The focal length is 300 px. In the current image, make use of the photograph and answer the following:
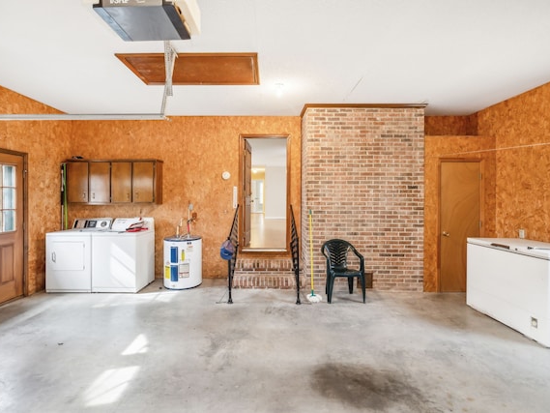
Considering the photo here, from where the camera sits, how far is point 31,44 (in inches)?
115

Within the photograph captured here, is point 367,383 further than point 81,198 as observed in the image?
No

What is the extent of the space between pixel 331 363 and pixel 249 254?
2973 millimetres

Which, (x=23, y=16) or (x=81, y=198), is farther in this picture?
(x=81, y=198)

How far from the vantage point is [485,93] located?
14.4ft

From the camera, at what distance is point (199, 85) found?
399cm

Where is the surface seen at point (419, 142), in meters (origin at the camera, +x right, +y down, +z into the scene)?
(2.29, -1.02, 4.86)

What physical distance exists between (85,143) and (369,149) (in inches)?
199

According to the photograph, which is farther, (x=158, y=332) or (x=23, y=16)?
(x=158, y=332)

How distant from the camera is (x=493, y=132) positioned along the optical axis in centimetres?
496

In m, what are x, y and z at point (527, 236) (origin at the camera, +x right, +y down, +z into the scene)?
(3.52, 0.42, 4.32)

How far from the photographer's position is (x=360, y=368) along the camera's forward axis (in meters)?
2.67

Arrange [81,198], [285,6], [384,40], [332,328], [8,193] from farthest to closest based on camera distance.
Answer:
1. [81,198]
2. [8,193]
3. [332,328]
4. [384,40]
5. [285,6]

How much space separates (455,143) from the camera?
194 inches

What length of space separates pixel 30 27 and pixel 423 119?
521cm

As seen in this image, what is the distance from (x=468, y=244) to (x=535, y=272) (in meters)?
1.04

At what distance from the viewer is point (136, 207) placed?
5483mm

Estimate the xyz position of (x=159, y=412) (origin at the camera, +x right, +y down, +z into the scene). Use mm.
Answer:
(-807, 1440, 2072)

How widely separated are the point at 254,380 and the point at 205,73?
332 cm

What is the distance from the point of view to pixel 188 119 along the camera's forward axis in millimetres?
5471

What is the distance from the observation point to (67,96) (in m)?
4.39

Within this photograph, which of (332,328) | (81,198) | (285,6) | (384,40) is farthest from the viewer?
(81,198)

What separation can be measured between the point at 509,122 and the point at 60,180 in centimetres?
736
